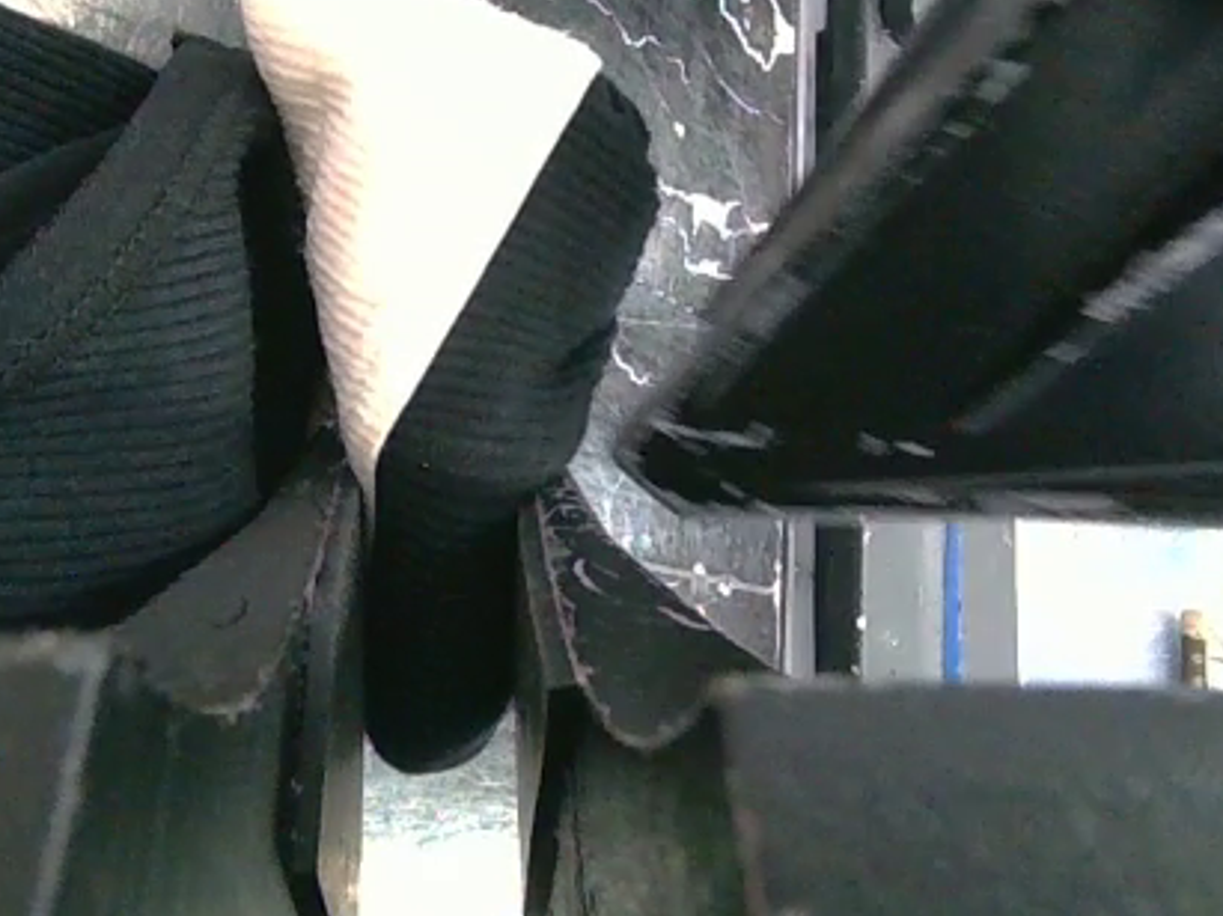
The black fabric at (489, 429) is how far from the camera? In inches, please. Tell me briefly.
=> The black fabric at (489, 429) appears at a camera distance of 4.7 inches.
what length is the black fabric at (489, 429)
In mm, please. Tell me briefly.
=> The longest visible dimension of the black fabric at (489, 429) is 78 millimetres.
